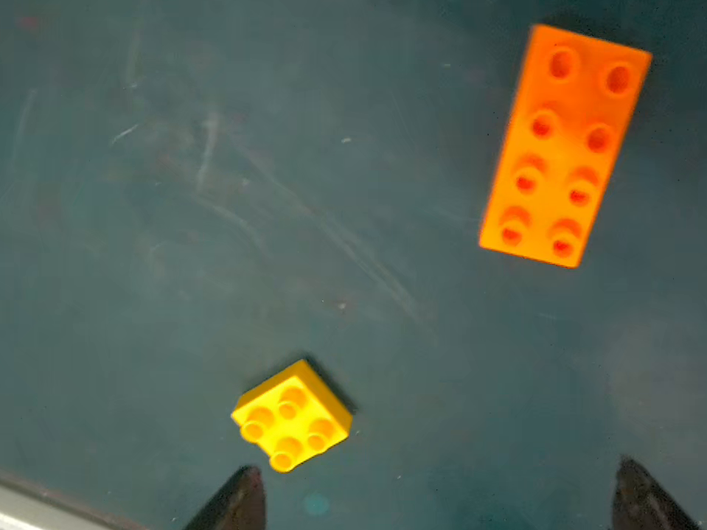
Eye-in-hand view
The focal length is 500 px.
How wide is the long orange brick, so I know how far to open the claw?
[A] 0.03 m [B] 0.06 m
A
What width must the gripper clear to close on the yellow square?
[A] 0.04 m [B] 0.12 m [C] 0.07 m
A
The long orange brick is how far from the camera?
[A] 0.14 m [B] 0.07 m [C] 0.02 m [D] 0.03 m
A
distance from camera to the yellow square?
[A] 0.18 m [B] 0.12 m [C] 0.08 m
A
